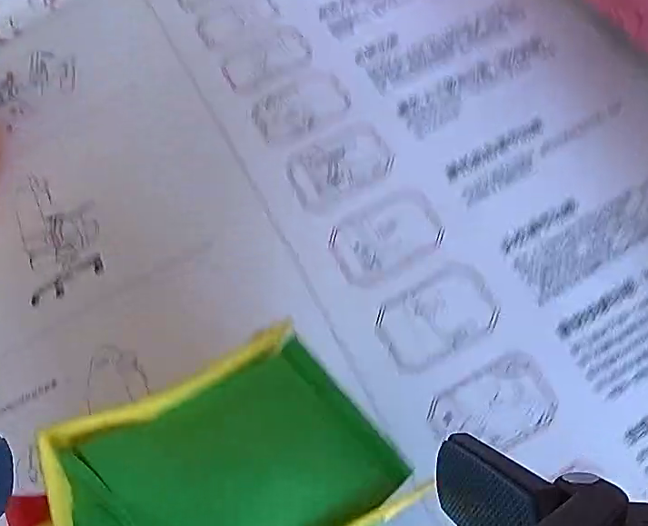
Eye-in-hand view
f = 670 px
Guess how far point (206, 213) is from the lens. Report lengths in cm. 28.8
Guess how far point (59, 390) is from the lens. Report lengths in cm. 26.3
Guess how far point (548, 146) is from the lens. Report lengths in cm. 27.2
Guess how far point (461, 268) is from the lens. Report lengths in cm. 25.6
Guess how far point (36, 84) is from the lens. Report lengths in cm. 34.9
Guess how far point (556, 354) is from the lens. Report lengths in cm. 23.4
